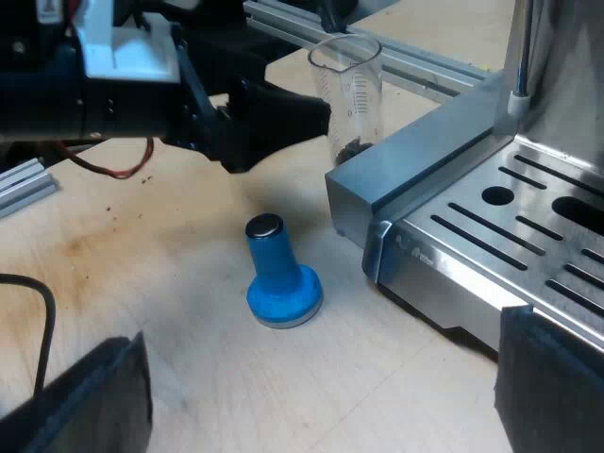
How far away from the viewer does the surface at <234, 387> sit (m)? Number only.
0.348

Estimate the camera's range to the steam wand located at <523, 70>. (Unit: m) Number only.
0.357

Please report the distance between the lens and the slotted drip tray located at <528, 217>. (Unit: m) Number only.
0.336

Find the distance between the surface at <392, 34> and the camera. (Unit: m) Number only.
0.676

